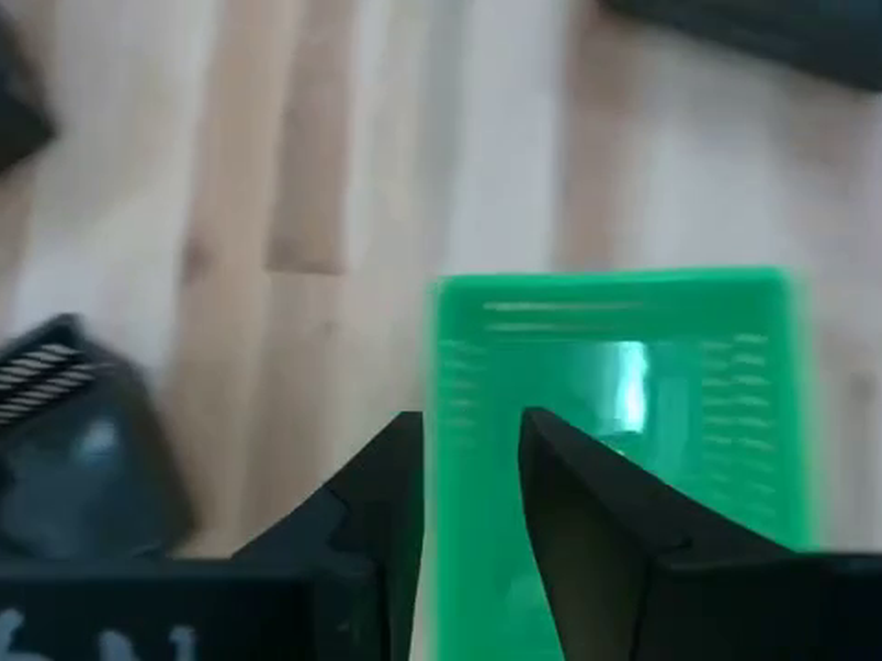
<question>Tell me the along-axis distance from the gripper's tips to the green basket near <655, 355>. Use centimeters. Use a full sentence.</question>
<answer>For the fingertips to be even with the green basket near <655, 355>, the arm must advance 13.3 cm.</answer>
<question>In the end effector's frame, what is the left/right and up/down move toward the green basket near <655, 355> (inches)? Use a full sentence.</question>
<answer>To line the gripper up with the green basket near <655, 355> in its own frame, it should move 3.6 in right and 1.6 in down.</answer>
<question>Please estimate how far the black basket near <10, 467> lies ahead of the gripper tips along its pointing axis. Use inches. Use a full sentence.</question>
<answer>Measured along the approach axis, the fingertips are short of the black basket near <10, 467> by 6.1 in.</answer>
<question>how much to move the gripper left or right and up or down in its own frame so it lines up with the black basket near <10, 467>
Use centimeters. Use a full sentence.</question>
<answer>To center the black basket near <10, 467> on the tool axis, the gripper moves 21.2 cm left and 11.0 cm down.</answer>
